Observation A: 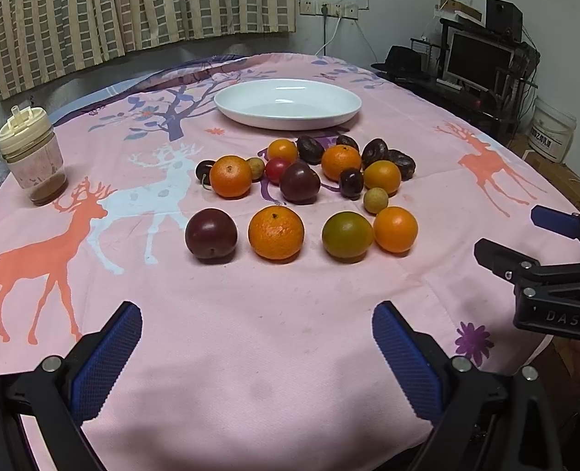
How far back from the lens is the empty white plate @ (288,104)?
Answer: about 0.498 meters
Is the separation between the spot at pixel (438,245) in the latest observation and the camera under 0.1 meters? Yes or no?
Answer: no
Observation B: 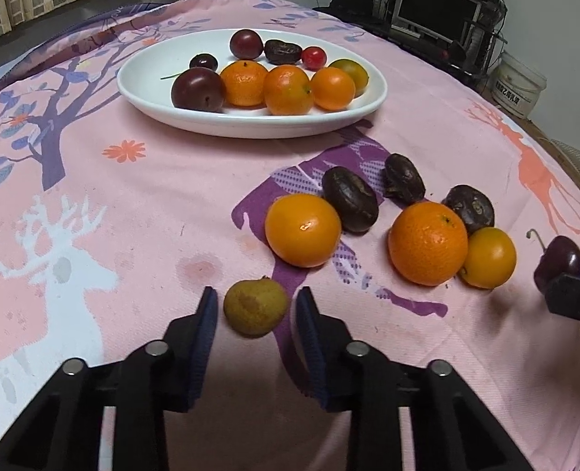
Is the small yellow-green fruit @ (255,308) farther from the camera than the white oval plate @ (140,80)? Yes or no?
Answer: no
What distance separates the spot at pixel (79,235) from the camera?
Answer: about 0.130 meters
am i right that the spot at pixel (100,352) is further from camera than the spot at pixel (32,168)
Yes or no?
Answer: no
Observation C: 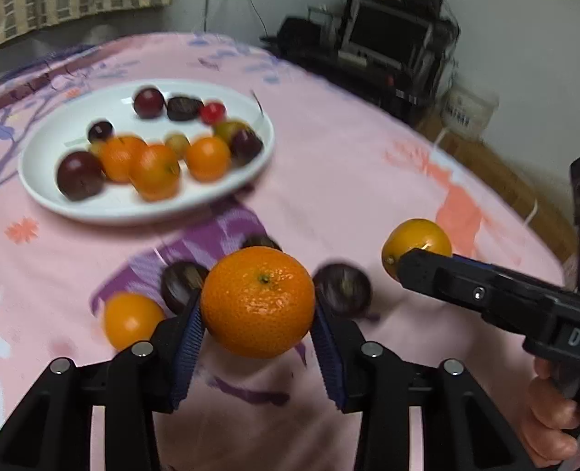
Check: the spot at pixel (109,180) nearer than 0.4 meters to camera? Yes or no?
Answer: yes
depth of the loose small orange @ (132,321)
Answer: about 0.120 meters
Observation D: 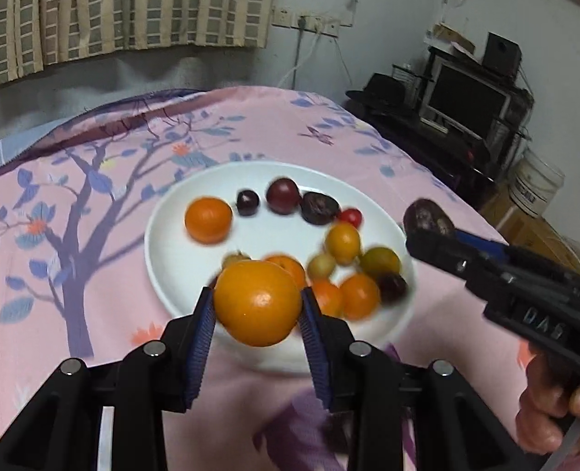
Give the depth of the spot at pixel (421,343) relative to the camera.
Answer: about 0.233 meters
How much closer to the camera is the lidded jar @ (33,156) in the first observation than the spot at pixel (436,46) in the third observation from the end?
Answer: 0.649 meters
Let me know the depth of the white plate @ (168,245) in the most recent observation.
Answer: about 0.237 meters
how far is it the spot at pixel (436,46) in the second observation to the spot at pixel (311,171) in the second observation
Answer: about 1.189 meters
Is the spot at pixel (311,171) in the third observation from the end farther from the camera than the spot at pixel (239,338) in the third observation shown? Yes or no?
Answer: yes
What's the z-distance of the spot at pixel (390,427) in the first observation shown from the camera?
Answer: about 0.123 meters
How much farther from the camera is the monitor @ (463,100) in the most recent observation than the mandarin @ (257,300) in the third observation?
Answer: 1.038 meters
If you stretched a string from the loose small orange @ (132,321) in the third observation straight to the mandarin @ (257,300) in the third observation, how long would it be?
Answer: about 0.075 meters
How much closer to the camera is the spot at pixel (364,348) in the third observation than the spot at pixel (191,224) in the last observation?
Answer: 0.163 meters
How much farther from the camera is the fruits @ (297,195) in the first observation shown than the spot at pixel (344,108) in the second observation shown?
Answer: 0.039 meters
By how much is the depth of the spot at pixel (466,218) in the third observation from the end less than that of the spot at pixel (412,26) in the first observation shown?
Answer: 1.076 meters
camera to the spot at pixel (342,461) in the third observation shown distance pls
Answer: about 0.117 meters
